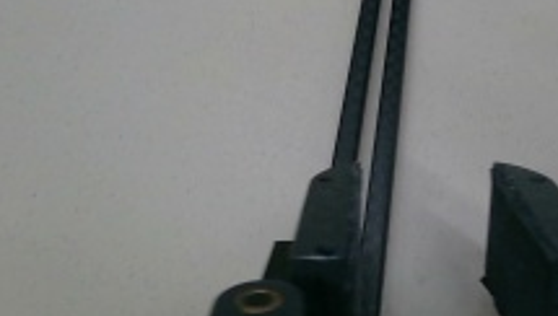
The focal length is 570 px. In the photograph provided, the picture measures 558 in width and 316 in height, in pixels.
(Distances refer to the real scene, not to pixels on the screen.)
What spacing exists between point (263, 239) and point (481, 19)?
8.5cm

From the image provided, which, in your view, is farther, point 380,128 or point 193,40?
point 193,40

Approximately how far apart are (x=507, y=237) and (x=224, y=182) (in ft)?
0.260

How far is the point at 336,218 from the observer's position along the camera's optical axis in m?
0.082

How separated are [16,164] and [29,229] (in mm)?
21

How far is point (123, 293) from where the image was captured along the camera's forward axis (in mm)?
139

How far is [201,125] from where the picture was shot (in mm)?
157

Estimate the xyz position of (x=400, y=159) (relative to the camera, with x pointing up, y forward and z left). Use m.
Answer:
(0.000, 0.136, -0.030)

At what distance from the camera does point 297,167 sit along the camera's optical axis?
0.469 feet

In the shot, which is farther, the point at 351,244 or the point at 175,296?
the point at 175,296

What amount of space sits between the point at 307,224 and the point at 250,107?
0.258ft

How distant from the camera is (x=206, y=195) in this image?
0.146 meters

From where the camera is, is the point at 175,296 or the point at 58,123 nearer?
the point at 175,296

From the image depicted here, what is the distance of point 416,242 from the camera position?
12.5cm

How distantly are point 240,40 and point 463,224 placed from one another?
0.085m

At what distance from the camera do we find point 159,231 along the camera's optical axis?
14.4cm

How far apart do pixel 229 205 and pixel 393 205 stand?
0.132 ft

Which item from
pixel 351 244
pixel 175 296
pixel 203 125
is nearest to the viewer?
pixel 351 244

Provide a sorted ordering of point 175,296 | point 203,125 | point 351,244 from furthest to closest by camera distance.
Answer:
point 203,125, point 175,296, point 351,244

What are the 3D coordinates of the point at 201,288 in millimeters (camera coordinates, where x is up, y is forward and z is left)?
(-30, 134, 17)

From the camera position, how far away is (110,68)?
175 millimetres

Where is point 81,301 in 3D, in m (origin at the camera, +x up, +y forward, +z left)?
(-0.034, 0.141, 0.045)

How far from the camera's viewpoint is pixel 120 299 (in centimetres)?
13.8
